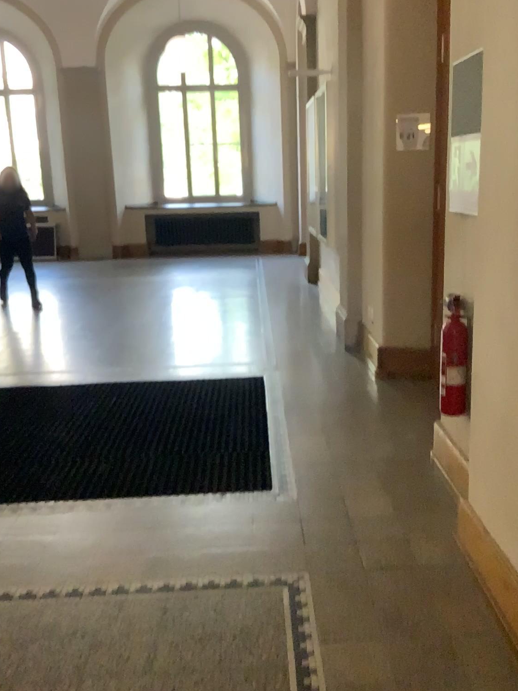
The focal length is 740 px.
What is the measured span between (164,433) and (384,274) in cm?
181

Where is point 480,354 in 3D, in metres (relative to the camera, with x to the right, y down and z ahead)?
(0.79, 0.03, 2.61)

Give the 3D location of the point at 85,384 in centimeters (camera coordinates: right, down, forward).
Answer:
(-115, 26, 493)

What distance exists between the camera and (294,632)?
230 centimetres

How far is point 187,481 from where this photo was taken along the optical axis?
3431 mm

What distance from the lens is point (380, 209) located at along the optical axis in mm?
4749

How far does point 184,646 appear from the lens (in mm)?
2252

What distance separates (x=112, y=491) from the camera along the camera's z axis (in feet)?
11.0

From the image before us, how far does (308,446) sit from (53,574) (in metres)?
1.50

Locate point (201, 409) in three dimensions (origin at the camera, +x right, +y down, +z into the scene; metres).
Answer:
(-0.34, 0.38, 4.40)

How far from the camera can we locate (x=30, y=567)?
2.74m

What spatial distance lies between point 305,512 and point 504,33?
195 centimetres

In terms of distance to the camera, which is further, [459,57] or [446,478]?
[446,478]

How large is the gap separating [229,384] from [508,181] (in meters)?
2.88

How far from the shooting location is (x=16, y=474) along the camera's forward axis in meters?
3.60

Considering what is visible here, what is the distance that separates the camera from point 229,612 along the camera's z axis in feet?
7.95

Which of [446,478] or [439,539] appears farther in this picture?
[446,478]

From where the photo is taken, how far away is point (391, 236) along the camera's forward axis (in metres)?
4.81

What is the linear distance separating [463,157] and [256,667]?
2032mm

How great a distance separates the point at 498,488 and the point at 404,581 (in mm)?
479
